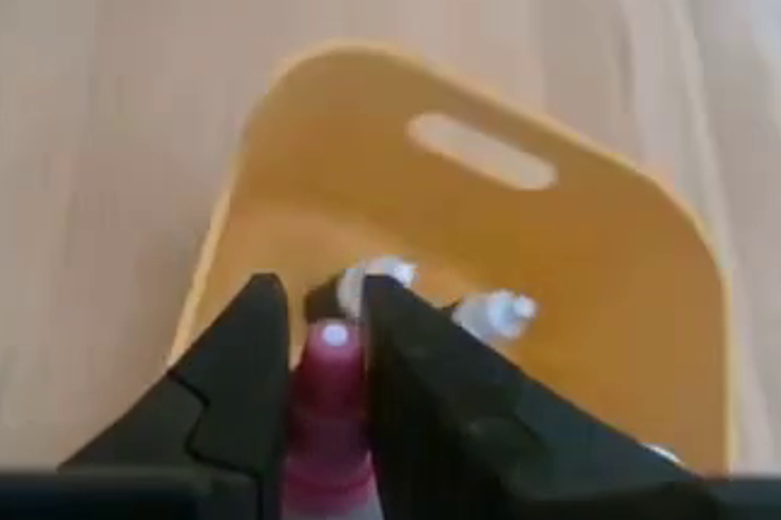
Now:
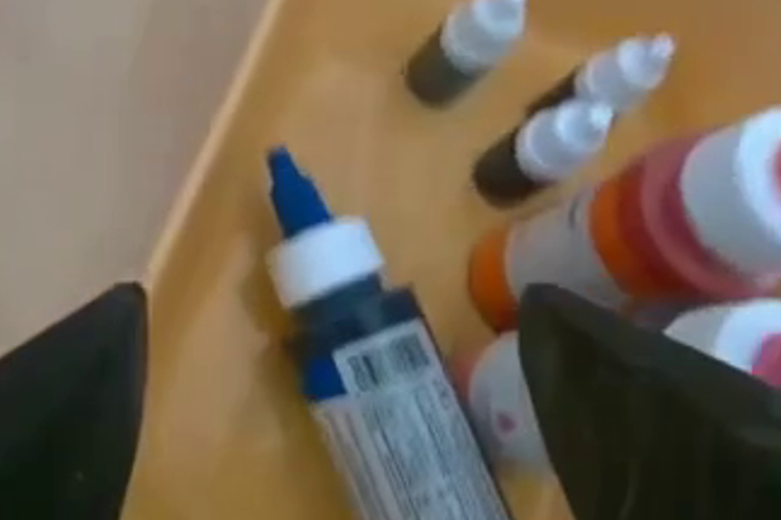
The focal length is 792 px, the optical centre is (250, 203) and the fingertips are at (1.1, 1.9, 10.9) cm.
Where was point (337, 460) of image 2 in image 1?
out of view
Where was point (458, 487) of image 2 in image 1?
out of view
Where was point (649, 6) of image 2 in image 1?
[516, 257]
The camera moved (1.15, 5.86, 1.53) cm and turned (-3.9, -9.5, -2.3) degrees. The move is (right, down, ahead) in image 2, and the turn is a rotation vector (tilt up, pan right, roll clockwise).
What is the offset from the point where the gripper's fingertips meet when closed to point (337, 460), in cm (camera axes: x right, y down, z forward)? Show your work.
Same point in image 1: out of view, so can't triangulate
Depth ≈ 17.5 cm
Right of the camera = (x - centre x) * depth / focal length = (337 - 250) * 17.5 / 792 = 1.9 cm
Down from the camera = (y - centre y) * depth / focal length = (460 - 203) * 17.5 / 792 = 5.7 cm
From the fingertips = (right, down, depth) - fingertips = (1.9, 5.7, 17.5) - (1.1, 1.9, 10.9) = (0.8, 3.8, 6.6) cm
Between the fingers? no
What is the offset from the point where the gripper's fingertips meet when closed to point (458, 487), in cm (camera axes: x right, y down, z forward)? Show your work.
Same point in image 1: out of view, so can't triangulate
Depth ≈ 16.6 cm
Right of the camera = (x - centre x) * depth / focal length = (458 - 250) * 16.6 / 792 = 4.4 cm
Down from the camera = (y - centre y) * depth / focal length = (487 - 203) * 16.6 / 792 = 6.0 cm
From the fingertips = (right, down, depth) - fingertips = (4.4, 6.0, 16.6) - (1.1, 1.9, 10.9) = (3.3, 4.1, 5.7) cm
Between the fingers? no
